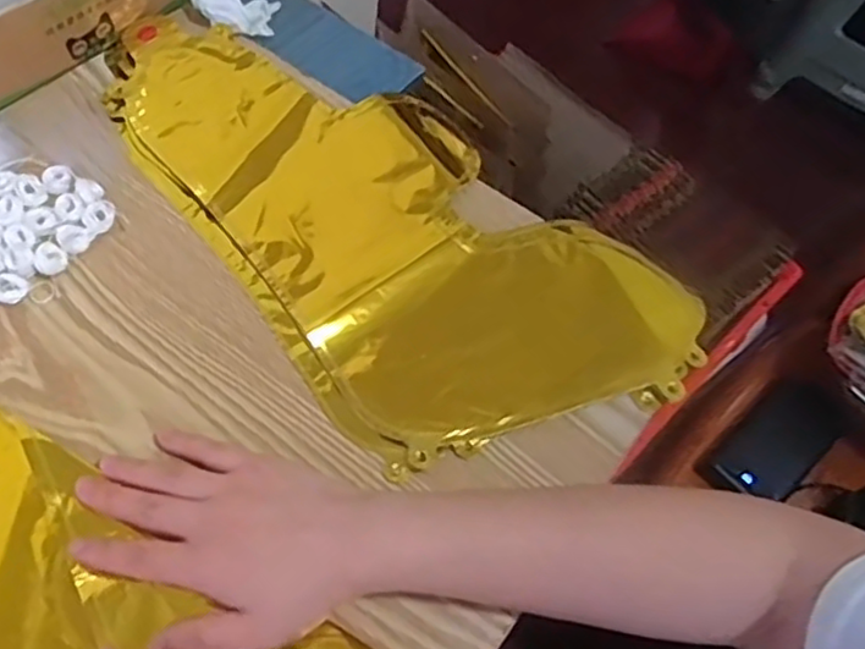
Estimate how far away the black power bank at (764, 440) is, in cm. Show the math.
Opposite edges: (822, 388), (734, 492)
Actual size ≈ 13.6 cm
Size in the image = √((822 - 734)² + (492 - 388)²) = 136 px
Focal length ≈ 790 px
Depth = focal length × actual size / size in the image = 790 × 13.6 / 136 = 79.0 cm
